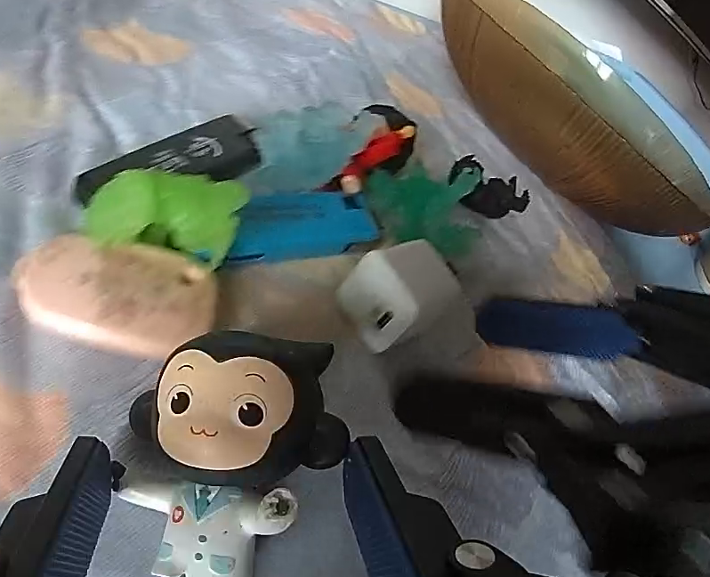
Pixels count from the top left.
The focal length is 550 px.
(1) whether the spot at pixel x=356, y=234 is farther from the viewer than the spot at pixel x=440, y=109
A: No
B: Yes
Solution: A
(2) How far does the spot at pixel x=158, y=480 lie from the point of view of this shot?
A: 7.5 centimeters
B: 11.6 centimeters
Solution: B
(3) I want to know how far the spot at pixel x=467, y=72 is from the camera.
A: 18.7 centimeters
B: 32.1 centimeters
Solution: B
